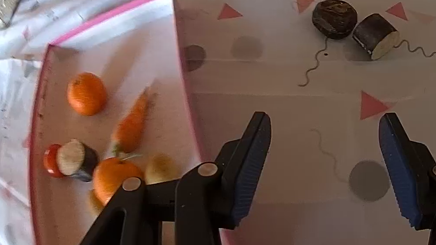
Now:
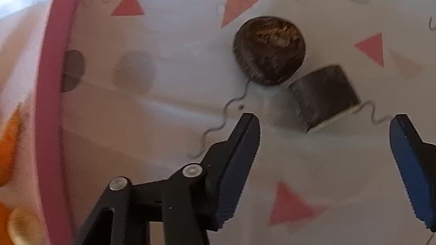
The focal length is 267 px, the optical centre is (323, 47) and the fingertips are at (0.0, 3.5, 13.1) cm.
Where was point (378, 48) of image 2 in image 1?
[401, 10]
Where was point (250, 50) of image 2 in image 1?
[325, 16]
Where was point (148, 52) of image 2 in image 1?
[254, 35]
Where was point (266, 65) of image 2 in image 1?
[336, 23]
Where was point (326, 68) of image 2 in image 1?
[374, 15]
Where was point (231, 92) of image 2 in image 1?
[317, 47]
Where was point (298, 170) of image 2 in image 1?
[372, 83]
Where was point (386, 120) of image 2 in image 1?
[418, 49]
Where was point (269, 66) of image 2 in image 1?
[338, 24]
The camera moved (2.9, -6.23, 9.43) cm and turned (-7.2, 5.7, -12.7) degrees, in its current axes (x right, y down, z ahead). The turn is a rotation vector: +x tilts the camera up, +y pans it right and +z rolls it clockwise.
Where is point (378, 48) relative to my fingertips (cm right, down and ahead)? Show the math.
In image 1: (401, 10)
Lens distortion: small
Without the rotation = (401, 10) rotated by (7.2, -5.7, 12.7) degrees = (384, -8)
Shift in y = -8 - 48 = -56 px
Pixels from centre = -8 - 47 = -55 px
Depth = (focal length * move down - pixels from centre * move ahead) / shift = (267 * (-6.23) - (-55) * 9.43) / (-56) = (-1663.41 - (-518.65)) / (-56) = -1144.76 / (-56) = 20.4 cm
Right of the camera = (x - centre x) * depth / focal length = (378 - 323) * 20.4 / 267 = 4.2 cm
Down from the camera = (y - centre y) * depth / focal length = (48 - 47) * 20.4 / 267 = 0.1 cm
From the fingertips = (right, down, depth) - fingertips = (4.2, 0.1, 20.4) - (0.0, 3.5, 13.1) = (4.2, -3.4, 7.3) cm
Would the fingertips close on that exact spot? no
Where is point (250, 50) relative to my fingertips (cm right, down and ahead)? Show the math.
In image 1: (325, 16)
Lens distortion: small
Without the rotation = (325, 16) rotated by (7.2, -5.7, 12.7) degrees = (309, -20)
Shift in y = -20 - 50 = -70 px
Pixels from centre = -20 - 47 = -67 px
Depth = (focal length * move down - pixels from centre * move ahead) / shift = (267 * (-6.23) - (-67) * 9.43) / (-70) = (-1663.41 - (-631.81)) / (-70) = -1031.6 / (-70) = 14.7 cm
Right of the camera = (x - centre x) * depth / focal length = (250 - 323) * 14.7 / 267 = -4.0 cm
Down from the camera = (y - centre y) * depth / focal length = (50 - 47) * 14.7 / 267 = 0.2 cm
From the fingertips = (right, down, depth) - fingertips = (-4.0, 0.2, 14.7) - (0.0, 3.5, 13.1) = (-4.0, -3.3, 1.6) cm
Would the fingertips close on that exact spot? no
